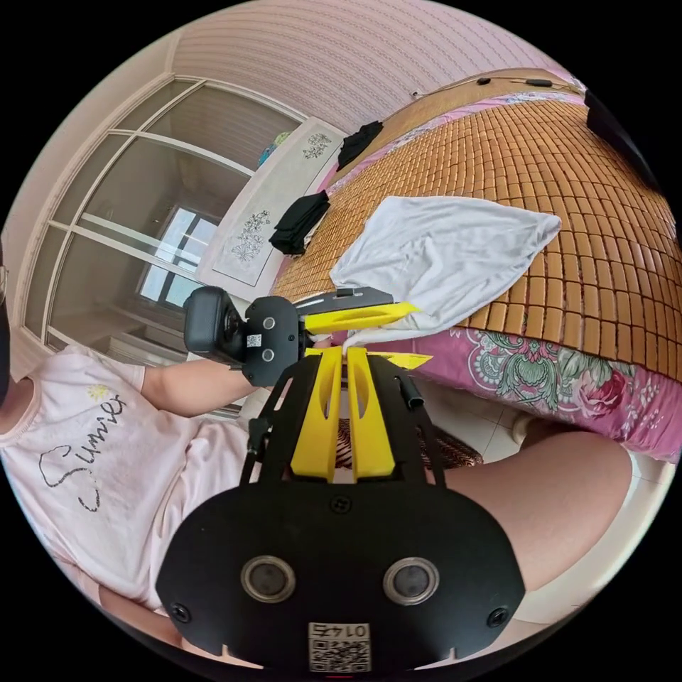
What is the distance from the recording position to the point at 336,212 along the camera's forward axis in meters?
0.776

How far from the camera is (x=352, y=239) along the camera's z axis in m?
0.548

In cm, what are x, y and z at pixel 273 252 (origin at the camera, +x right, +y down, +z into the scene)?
(-49.0, -67.5, 124.0)

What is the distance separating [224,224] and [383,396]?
152.5cm

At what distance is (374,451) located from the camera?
0.064 metres

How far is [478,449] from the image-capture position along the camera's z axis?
529mm

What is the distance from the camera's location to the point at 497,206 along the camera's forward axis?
192mm

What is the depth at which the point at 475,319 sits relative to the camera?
0.218 meters

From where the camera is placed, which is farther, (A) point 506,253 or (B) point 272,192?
(B) point 272,192

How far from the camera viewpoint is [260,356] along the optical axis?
0.166m

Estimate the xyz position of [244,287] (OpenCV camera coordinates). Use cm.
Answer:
(-66.9, -42.1, 120.5)

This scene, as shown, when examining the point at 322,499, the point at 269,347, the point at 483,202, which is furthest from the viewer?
the point at 483,202

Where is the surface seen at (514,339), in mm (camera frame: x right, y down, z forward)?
(193, -13, 177)

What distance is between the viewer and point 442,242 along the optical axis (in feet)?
0.861

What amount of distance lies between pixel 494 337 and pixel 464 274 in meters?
0.091

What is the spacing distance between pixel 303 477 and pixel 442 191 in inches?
20.27

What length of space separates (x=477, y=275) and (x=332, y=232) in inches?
26.37

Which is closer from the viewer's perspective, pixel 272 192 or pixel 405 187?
pixel 405 187

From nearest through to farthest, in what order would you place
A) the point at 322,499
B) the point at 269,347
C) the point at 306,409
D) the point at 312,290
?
the point at 322,499
the point at 306,409
the point at 269,347
the point at 312,290

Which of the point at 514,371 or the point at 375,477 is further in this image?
the point at 514,371

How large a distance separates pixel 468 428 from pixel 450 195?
2.249ft

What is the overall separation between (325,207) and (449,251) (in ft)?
2.746

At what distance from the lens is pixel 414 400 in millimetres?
81
